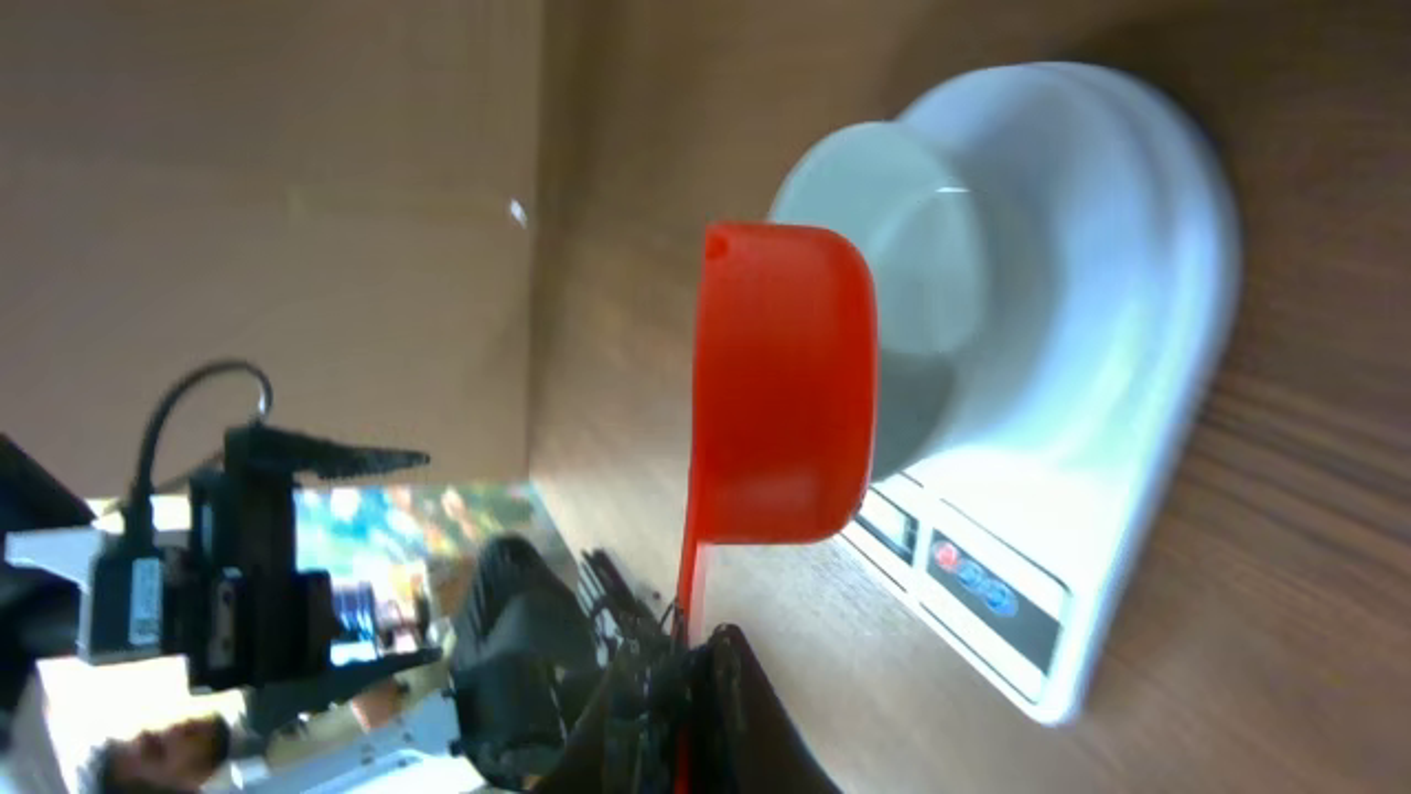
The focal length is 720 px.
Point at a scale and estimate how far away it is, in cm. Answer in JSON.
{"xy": [1030, 206], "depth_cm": 22.3}
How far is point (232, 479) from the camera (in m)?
0.331
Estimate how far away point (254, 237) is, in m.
0.869
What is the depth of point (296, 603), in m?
0.344
